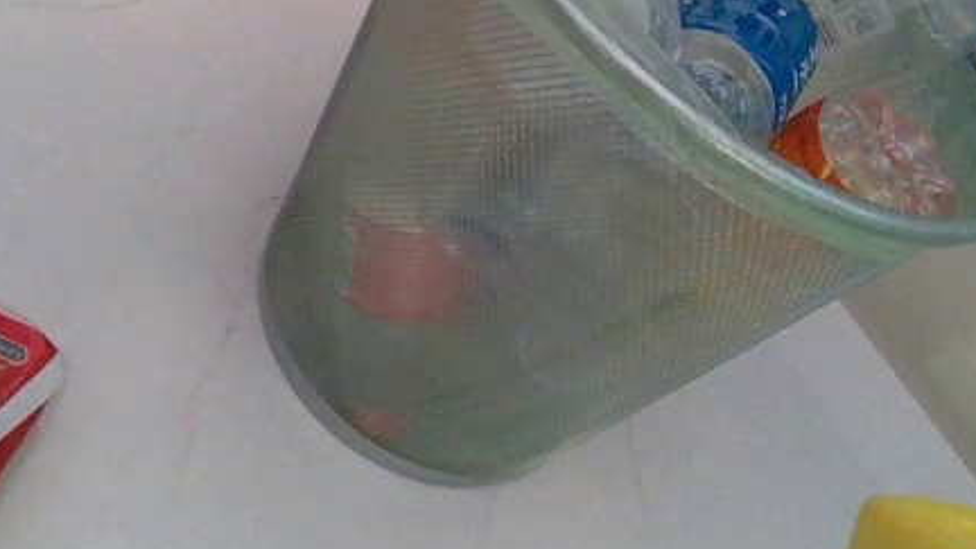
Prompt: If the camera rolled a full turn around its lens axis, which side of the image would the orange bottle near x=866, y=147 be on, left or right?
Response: right

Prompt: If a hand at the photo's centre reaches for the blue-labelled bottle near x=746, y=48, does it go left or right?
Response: right

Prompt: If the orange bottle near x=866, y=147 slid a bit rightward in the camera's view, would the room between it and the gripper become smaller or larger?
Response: larger

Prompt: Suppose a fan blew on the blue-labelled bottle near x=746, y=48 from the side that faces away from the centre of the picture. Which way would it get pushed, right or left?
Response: left

